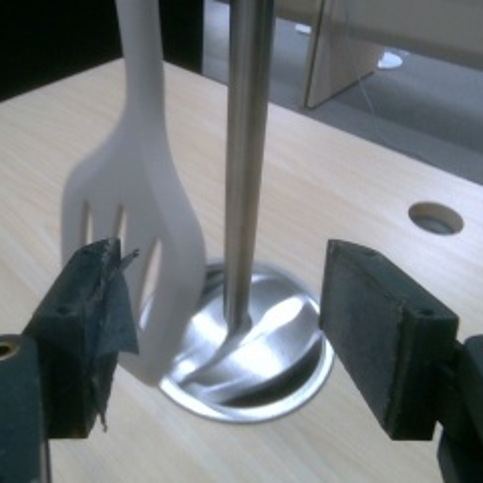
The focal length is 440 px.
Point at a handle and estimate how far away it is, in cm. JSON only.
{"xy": [250, 55], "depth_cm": 18.6}
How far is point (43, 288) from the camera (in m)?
0.367
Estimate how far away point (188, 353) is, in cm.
31.5
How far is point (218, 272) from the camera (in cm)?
36.3
